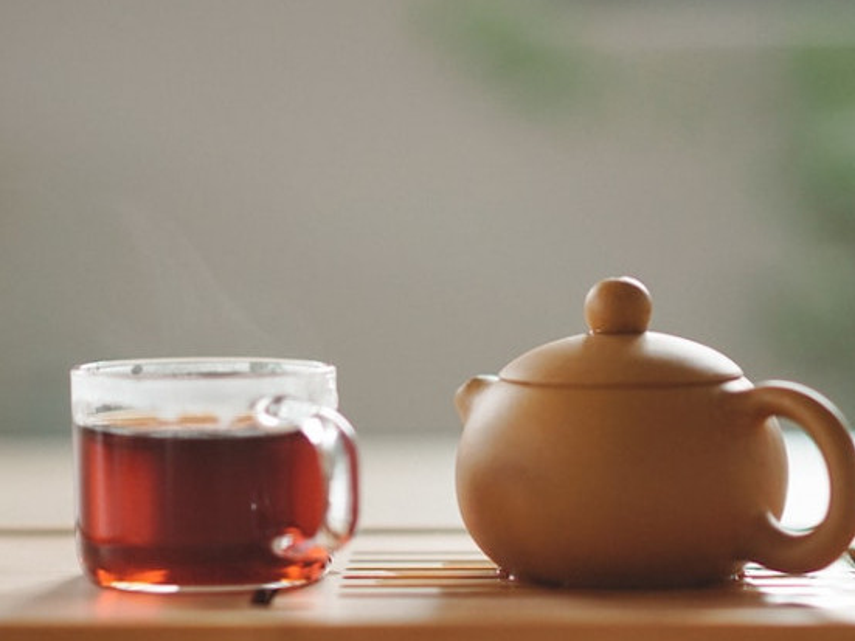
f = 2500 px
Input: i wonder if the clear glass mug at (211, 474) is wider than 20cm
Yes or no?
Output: no
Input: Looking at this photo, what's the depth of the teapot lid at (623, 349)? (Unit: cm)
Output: around 78.3cm
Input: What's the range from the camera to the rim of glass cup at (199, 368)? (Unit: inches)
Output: around 32.8in
